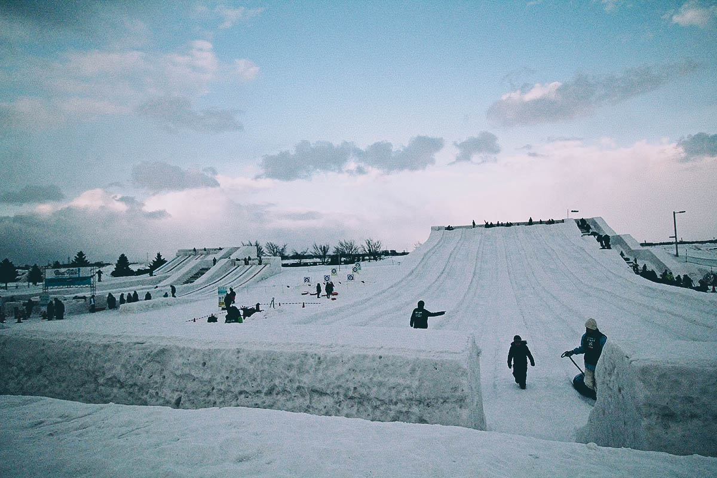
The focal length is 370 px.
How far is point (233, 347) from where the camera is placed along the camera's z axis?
5.79 metres

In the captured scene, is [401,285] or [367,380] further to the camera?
[401,285]

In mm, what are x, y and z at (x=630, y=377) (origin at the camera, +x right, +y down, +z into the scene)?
(3083, 1574, 4176)

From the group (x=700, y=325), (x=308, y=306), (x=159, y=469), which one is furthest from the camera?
(x=308, y=306)

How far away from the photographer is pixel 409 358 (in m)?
5.00

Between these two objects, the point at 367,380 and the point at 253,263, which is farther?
the point at 253,263

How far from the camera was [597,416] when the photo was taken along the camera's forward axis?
16.6ft

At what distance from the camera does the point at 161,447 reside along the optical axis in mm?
4102

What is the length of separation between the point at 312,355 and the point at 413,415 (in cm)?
163

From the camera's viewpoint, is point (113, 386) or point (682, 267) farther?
point (682, 267)

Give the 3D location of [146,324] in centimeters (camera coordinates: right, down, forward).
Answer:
(-434, 174, 753)

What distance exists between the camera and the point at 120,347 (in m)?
6.32

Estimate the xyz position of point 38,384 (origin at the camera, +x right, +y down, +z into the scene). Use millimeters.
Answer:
(-5747, 2613, 6621)

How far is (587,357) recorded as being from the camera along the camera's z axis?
6.81 metres

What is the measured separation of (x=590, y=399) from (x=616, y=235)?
29.6 metres

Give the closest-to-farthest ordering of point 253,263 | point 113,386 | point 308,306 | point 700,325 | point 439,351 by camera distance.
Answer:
point 439,351
point 113,386
point 700,325
point 308,306
point 253,263

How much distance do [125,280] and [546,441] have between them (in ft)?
115

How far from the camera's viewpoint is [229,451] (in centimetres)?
395

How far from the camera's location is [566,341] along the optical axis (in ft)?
38.7

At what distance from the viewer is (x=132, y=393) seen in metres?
6.10

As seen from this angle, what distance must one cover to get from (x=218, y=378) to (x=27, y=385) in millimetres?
3983

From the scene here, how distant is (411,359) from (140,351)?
14.9 feet

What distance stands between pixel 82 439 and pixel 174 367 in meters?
1.56
